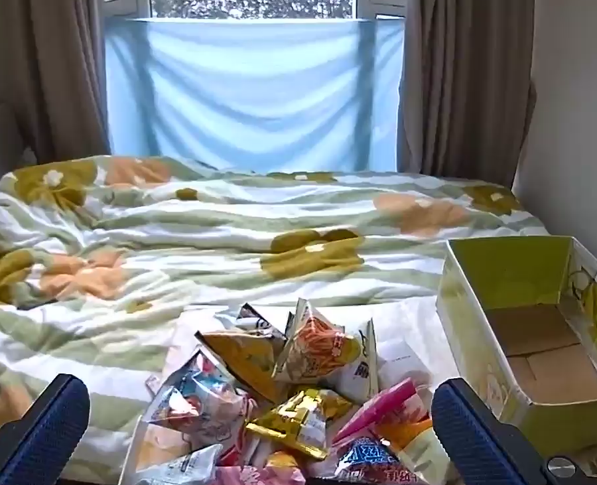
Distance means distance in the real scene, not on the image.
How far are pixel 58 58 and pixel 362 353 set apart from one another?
4.645ft

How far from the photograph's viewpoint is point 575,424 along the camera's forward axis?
0.345m

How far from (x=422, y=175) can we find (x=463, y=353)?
47.40 inches

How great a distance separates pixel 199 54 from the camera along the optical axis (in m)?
1.471

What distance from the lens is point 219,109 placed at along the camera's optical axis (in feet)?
5.185

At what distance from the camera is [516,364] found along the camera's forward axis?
548 mm

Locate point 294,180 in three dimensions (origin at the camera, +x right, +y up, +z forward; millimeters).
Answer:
(-12, 228, 1498)

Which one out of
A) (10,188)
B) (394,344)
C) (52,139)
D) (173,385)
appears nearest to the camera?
(173,385)

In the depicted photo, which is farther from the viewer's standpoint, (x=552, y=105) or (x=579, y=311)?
(x=552, y=105)

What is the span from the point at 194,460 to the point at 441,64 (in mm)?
1474

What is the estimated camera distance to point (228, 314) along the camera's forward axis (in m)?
0.638

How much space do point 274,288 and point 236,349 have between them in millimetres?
509

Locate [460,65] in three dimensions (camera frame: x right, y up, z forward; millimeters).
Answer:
(622, 670, 1359)

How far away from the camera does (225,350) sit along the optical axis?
0.477 metres

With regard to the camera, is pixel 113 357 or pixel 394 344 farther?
pixel 113 357

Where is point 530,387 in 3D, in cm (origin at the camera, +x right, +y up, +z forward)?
(35.1, -20.8, 50.9)

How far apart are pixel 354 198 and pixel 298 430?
3.352 feet

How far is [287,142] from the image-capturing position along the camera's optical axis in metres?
1.671

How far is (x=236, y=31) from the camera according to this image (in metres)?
1.451

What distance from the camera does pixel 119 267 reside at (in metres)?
1.061

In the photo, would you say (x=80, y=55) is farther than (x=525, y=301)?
Yes

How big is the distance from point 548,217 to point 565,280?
89.8 cm

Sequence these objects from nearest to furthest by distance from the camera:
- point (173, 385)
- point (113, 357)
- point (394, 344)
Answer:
point (173, 385)
point (394, 344)
point (113, 357)
